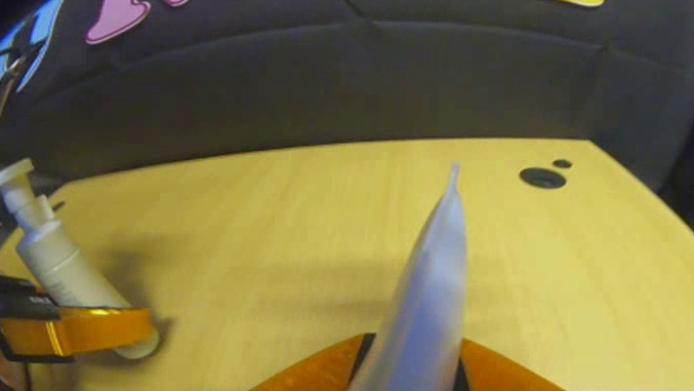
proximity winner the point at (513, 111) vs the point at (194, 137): point at (513, 111)
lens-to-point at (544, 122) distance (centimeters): 38.9
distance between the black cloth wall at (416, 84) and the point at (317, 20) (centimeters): 16.8
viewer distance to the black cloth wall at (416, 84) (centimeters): 37.7
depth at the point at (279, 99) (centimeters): 40.8
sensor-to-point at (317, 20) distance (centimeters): 31.5
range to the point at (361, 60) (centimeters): 35.9
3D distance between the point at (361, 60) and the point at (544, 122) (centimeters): 28.8
